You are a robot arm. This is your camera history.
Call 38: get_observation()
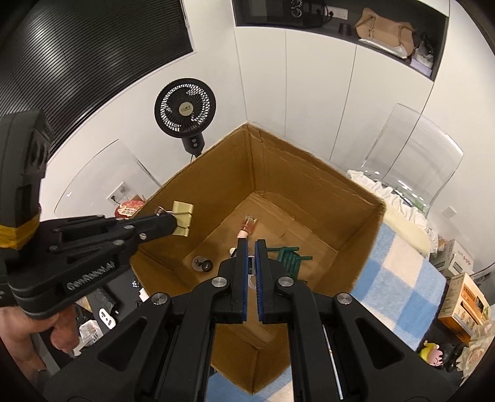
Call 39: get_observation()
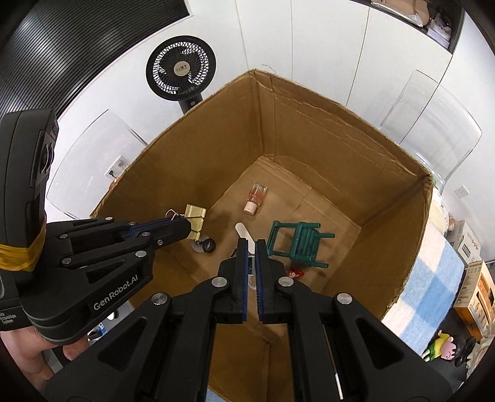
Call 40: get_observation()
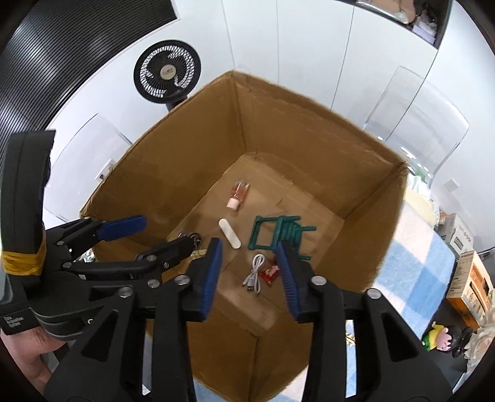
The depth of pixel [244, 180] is 39.6 centimetres.
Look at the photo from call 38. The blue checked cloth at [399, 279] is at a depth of 32.6 centimetres.
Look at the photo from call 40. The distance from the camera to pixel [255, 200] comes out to 37.6 centimetres.
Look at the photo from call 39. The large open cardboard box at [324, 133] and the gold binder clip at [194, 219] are 20.4 centimetres apart.
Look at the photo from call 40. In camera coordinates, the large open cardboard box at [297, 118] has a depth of 24.5 centimetres.
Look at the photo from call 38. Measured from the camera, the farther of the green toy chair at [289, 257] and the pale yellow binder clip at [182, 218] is the green toy chair.
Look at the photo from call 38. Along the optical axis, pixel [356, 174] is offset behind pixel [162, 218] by 64.0 centimetres.
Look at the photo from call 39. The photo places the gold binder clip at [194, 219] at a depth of 17.8 centimetres.
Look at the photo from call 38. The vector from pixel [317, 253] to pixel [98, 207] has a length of 129.0 centimetres.
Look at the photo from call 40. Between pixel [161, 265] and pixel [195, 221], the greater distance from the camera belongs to pixel [195, 221].
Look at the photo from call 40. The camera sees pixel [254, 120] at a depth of 31.4 centimetres.
